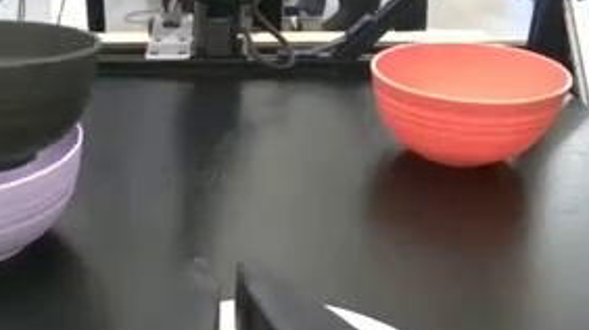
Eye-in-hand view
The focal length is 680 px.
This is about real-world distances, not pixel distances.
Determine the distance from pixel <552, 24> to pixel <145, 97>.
451 mm.

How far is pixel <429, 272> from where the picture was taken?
456 mm.

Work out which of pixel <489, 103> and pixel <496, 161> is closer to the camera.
Pixel <489, 103>.

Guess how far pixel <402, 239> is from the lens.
487 mm.

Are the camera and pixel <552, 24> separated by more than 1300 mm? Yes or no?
No.

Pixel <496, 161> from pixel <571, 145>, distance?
83 mm.

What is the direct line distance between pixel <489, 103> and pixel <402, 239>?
120 mm.

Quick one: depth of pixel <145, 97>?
694 mm.

